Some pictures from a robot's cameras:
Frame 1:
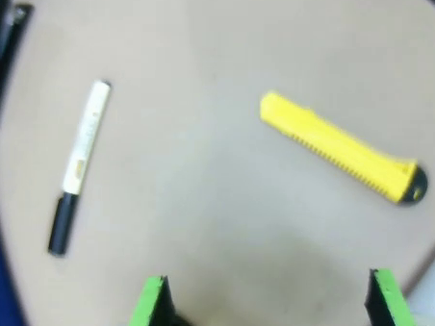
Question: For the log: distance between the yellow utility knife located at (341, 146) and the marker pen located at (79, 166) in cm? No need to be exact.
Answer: about 20 cm

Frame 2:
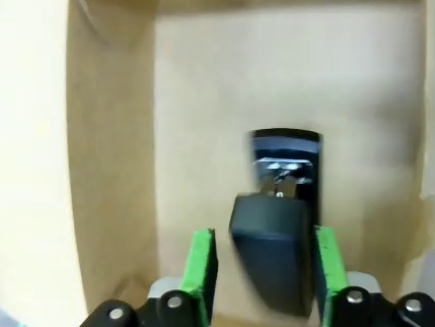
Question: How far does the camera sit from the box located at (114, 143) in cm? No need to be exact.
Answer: about 24 cm

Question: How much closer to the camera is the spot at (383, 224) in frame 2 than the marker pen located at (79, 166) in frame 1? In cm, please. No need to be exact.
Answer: 5 cm

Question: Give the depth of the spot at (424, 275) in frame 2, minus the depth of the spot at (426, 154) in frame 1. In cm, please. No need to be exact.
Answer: -6 cm

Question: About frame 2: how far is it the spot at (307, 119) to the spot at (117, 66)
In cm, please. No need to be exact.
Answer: about 13 cm

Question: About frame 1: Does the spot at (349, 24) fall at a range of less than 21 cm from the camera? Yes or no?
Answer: no

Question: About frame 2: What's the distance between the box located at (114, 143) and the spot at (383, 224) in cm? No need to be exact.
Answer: about 18 cm

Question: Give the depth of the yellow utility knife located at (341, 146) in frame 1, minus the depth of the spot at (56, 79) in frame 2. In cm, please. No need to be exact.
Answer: 6 cm

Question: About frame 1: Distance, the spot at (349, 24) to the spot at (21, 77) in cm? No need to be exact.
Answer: about 29 cm

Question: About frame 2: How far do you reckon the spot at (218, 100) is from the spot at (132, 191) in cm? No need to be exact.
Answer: about 9 cm

